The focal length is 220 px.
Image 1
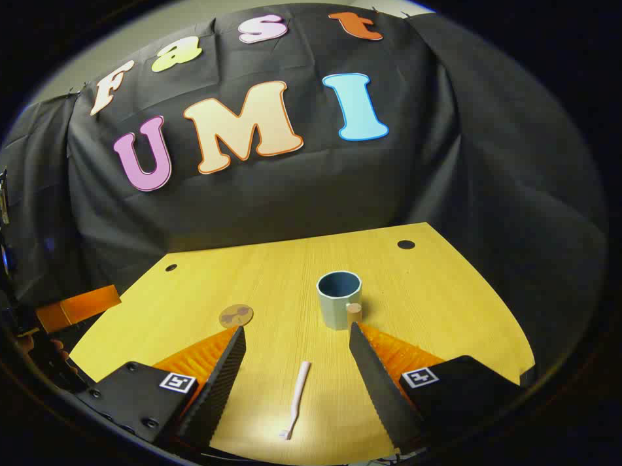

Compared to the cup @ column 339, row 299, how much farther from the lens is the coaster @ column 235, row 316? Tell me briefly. 11.0 cm farther.
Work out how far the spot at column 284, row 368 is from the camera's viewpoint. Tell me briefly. Estimated at 27.8 cm.
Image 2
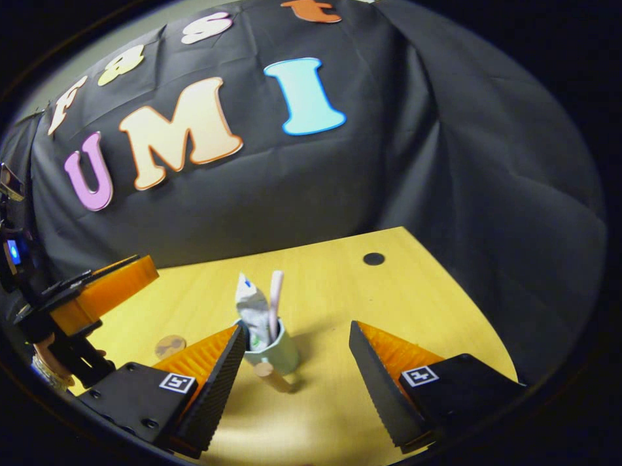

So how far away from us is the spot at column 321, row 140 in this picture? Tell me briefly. It's roughly 50.3 cm from the lens.
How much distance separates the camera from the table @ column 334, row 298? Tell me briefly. Close to 37.4 cm.
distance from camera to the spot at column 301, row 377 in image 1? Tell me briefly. It's about 25.4 cm away.
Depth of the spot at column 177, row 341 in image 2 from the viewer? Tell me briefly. It's about 30.9 cm away.
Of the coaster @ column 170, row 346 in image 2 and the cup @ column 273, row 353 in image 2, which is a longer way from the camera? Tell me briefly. The coaster, by depth.
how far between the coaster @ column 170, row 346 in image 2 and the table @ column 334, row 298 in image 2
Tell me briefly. Around 35.8 cm.
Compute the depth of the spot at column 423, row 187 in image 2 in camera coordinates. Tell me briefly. Depth: 56.4 cm.
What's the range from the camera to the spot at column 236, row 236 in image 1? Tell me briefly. Depth: 74.0 cm.
